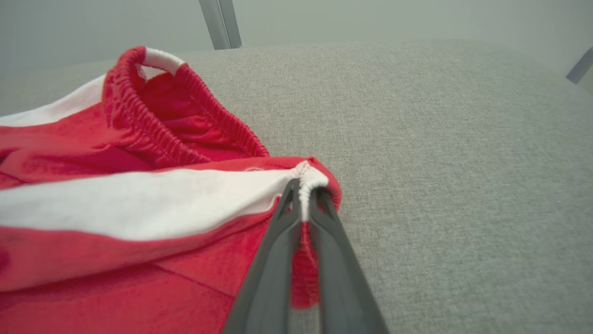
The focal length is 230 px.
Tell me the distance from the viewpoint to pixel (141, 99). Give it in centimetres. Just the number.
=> 12.8
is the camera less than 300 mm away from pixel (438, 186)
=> Yes.
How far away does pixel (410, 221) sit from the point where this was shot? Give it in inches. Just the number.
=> 4.8
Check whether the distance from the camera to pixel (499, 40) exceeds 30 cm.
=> Yes.
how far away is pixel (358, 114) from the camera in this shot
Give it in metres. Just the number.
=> 0.179
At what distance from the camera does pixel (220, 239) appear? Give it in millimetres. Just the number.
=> 107
